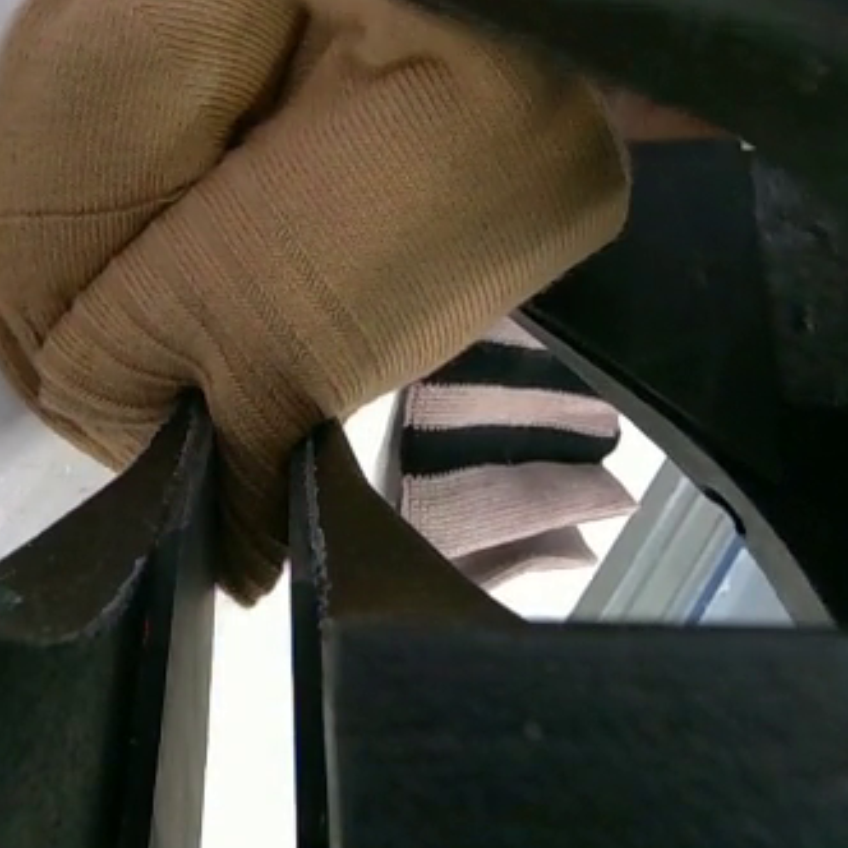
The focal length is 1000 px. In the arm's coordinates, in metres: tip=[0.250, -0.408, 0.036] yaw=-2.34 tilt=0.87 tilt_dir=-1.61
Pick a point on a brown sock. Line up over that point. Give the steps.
Brown sock: pixel (274, 185)
Spot straight below the gripper: (167, 366)
Offset right in the image ≈ -0.004 m
Offset up in the image ≈ 0.038 m
Image right, in the arm's axes = (cos(yaw), sin(yaw)) = (cos(-2.34), sin(-2.34)) = (-0.696, -0.718)
Image up, in the arm's axes = (-sin(yaw), cos(yaw)) = (0.718, -0.696)
Move = offset right · image right + offset up · image up = -0.004 · (-0.696, -0.718) + 0.038 · (0.718, -0.696) = (0.030, -0.024) m
New position = tip + move = (0.250, -0.408) + (0.030, -0.024) = (0.280, -0.432) m
Distance to move = √(0.030² + (-0.024)²) = 0.038 m
Lined up before moving (within 0.02 m)? 0.038 ≥ 0.02, so no
